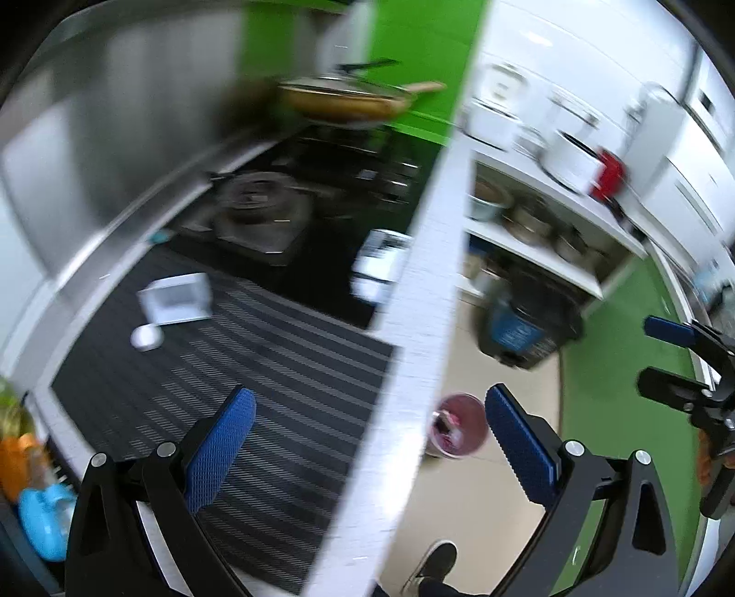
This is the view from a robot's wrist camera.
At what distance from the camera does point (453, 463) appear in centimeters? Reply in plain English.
Point (453, 463) sits 96.4cm from the camera.
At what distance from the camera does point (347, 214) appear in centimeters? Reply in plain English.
Point (347, 214) sits 45.6cm from the camera.
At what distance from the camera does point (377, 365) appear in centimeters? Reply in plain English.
Point (377, 365) sits 31.4cm from the camera.
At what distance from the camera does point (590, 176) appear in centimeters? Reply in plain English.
Point (590, 176) sits 74.5cm from the camera.
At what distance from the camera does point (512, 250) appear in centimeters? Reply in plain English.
Point (512, 250) sits 112.4cm from the camera.
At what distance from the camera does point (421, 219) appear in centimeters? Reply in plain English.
Point (421, 219) sits 49.0cm from the camera.
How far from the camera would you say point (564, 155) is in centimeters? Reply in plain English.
From where the picture was taken, point (564, 155) is about 75.4cm away.
